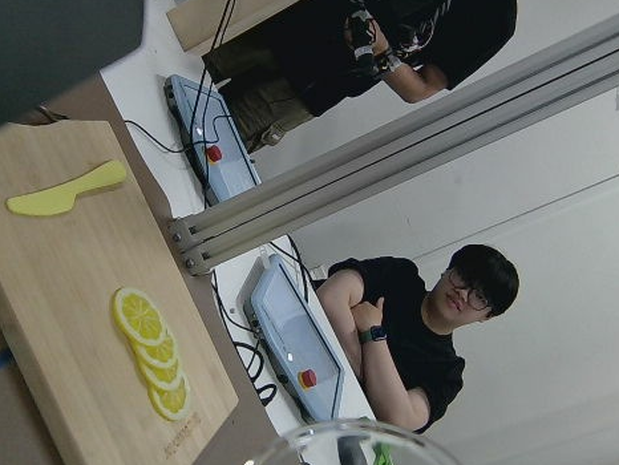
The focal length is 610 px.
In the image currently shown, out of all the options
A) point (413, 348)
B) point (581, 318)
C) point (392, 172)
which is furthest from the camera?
point (581, 318)

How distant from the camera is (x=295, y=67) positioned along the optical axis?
5.258ft

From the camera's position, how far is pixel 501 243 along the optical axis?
8.264 ft

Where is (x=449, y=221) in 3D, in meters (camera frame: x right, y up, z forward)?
(0.576, 0.047, 2.541)

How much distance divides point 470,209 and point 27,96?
2510 millimetres

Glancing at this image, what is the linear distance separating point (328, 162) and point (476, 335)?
7.086ft

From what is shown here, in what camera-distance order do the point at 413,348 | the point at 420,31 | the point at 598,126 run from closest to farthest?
the point at 420,31, the point at 413,348, the point at 598,126

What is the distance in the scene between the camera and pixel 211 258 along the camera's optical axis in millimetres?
682

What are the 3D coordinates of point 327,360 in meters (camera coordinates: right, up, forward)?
(0.035, -0.253, 1.229)

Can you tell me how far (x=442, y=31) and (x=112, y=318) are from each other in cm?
135.1

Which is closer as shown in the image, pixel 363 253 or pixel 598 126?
pixel 598 126

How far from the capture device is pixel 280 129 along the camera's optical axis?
172.3cm

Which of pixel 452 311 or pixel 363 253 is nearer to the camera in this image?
pixel 452 311

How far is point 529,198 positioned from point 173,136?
1.791 meters

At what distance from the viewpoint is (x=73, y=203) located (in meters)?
0.524

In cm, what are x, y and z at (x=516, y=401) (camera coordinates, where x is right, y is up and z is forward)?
(87.0, -71.3, 264.6)

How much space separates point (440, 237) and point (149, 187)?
2.018 m

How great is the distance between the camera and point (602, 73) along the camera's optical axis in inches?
22.43

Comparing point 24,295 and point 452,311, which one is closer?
point 24,295

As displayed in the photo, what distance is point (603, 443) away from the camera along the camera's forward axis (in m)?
2.334

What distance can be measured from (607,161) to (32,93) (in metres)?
2.581

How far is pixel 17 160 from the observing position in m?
0.480

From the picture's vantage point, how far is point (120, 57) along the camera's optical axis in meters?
0.125
